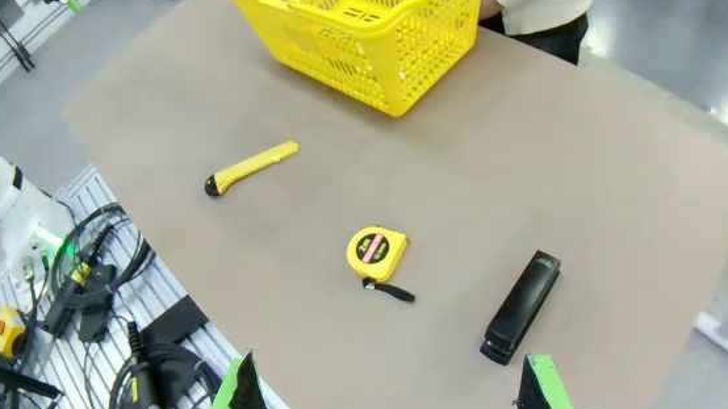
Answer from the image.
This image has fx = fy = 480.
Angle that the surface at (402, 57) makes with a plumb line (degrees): 10 degrees
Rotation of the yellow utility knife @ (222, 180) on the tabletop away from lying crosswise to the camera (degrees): 28 degrees
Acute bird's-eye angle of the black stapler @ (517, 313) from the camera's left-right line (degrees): 53 degrees
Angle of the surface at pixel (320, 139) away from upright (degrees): 90 degrees
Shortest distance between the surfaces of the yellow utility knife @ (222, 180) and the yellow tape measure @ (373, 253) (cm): 18.2 cm
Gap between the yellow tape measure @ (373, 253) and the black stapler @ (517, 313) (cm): 9.8 cm
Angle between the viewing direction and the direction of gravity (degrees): 35 degrees
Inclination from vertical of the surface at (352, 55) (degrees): 7 degrees
